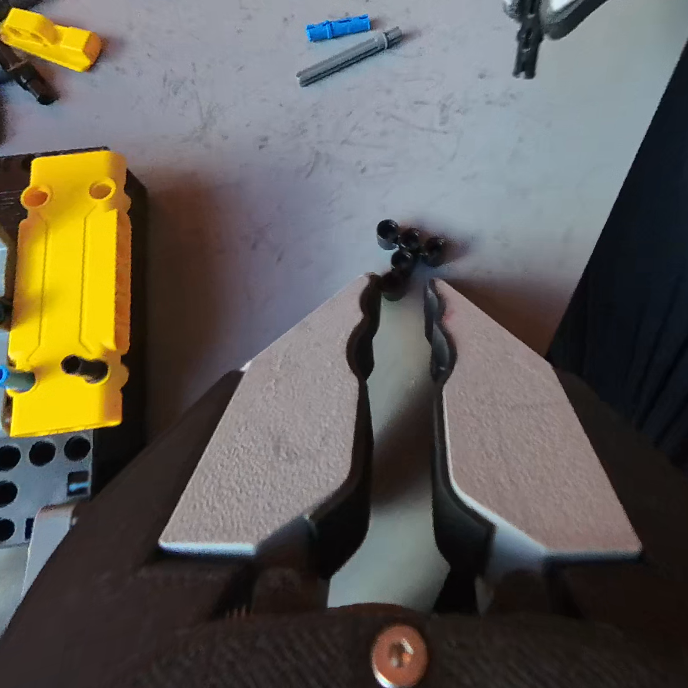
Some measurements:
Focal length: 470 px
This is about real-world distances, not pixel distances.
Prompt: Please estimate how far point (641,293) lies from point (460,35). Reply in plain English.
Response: The vector from point (641,293) to point (460,35) has a length of 15.3 cm.

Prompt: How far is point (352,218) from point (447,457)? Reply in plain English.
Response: The distance of point (352,218) from point (447,457) is about 10.6 cm.

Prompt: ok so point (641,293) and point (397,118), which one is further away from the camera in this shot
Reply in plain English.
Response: Between point (397,118) and point (641,293), the one that lies farther from the camera is point (641,293).

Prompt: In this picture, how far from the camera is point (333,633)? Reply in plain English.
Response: Point (333,633) is at a depth of 5.3 cm.

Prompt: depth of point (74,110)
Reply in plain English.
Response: Seen from the camera, point (74,110) lies at a depth of 17.9 cm.

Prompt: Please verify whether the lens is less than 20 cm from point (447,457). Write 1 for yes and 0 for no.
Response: 1

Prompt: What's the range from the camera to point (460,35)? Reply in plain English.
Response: From where the picture was taken, point (460,35) is about 17.4 cm away.

